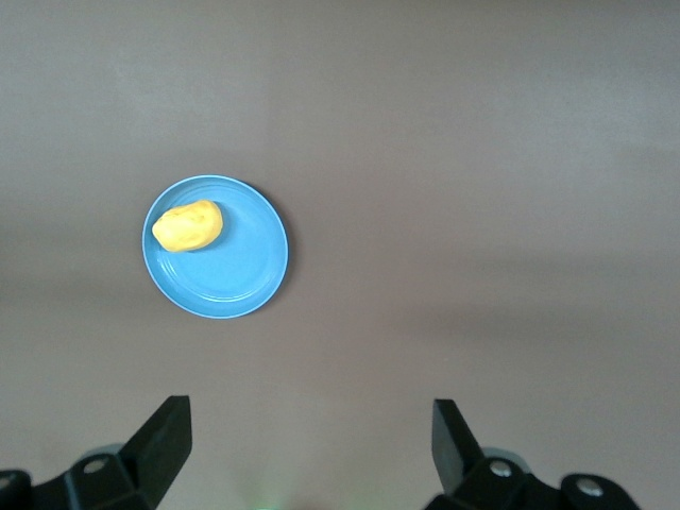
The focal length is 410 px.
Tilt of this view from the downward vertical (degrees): 13
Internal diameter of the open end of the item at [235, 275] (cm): 19.1
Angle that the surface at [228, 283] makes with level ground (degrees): 2
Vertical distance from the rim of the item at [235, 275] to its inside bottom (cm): 1.6
